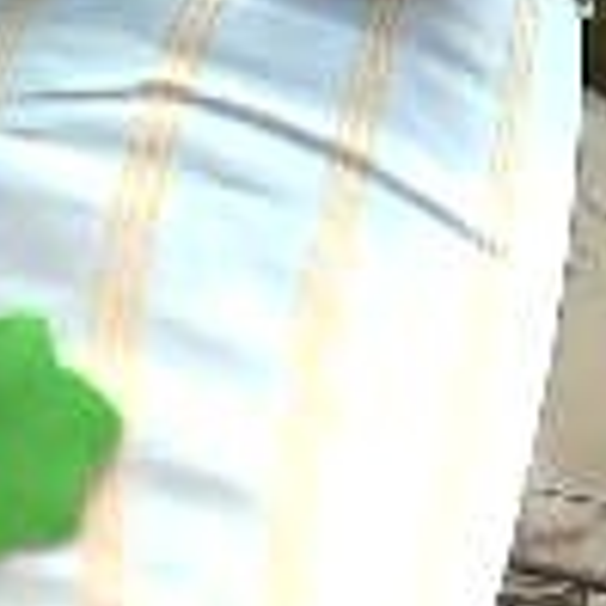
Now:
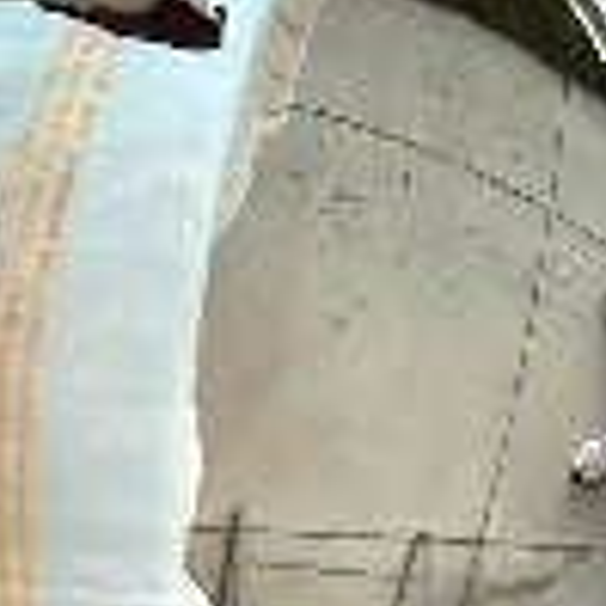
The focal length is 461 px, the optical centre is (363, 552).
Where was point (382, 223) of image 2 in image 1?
hidden
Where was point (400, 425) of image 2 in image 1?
hidden
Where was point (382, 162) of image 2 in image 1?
hidden
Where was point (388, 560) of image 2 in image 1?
hidden
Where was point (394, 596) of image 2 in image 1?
hidden
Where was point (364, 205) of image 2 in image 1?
hidden
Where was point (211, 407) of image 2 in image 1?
hidden
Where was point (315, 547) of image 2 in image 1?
hidden
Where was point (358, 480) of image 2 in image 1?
hidden
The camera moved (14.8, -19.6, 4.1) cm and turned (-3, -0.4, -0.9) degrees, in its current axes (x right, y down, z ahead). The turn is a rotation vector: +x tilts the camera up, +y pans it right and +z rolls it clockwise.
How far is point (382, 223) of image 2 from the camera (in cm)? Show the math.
Match in image 1: hidden, so can't triangulate
Depth by eye ≈ 74.7 cm
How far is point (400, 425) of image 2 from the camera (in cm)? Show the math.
Match in image 1: hidden, so can't triangulate
Depth by eye ≈ 91.5 cm
